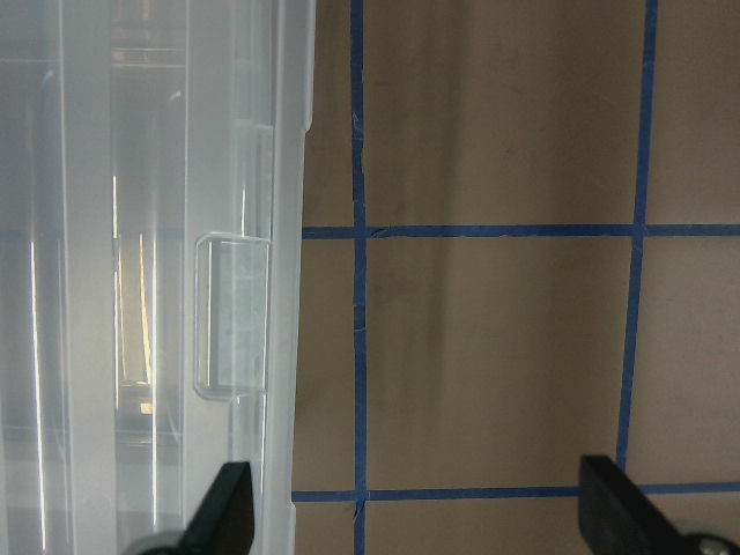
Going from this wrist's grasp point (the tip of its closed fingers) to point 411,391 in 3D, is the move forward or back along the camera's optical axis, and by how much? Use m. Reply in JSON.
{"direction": "forward", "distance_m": 0.313}

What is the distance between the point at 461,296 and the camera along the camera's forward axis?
18.21 inches

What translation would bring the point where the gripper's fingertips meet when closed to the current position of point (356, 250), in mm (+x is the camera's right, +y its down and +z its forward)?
(-25, -81, 293)

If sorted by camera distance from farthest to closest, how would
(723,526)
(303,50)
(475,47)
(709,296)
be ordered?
(723,526)
(709,296)
(475,47)
(303,50)

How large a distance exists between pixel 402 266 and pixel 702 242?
0.26 metres

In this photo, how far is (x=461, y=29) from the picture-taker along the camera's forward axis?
1.411ft

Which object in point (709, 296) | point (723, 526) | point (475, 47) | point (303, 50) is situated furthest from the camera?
point (723, 526)

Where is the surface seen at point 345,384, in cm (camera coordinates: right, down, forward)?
(-2.4, 9.3, 47.0)

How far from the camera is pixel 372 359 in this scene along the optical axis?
1.535 ft

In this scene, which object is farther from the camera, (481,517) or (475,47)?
(481,517)

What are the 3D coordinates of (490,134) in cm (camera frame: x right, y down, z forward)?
(9.7, -11.8, 44.3)

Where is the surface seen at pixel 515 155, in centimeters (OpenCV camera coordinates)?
(11.8, -10.1, 44.6)

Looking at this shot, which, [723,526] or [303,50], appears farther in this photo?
[723,526]

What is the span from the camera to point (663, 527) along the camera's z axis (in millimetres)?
110

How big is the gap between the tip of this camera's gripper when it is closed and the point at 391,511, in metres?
0.36

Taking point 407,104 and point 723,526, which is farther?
point 723,526

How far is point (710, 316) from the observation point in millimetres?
473

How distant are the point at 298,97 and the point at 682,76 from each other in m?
0.34

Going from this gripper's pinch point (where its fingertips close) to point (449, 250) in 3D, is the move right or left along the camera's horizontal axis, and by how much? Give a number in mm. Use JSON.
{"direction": "right", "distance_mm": 53}

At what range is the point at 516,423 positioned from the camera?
0.48m

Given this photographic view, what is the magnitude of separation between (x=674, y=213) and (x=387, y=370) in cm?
28.0

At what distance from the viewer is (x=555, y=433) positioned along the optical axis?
1.589 ft

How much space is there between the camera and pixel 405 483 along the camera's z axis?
19.15 inches

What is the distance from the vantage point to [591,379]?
47.8 centimetres

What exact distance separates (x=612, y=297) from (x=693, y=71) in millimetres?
198

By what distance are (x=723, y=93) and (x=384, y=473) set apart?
0.43 metres
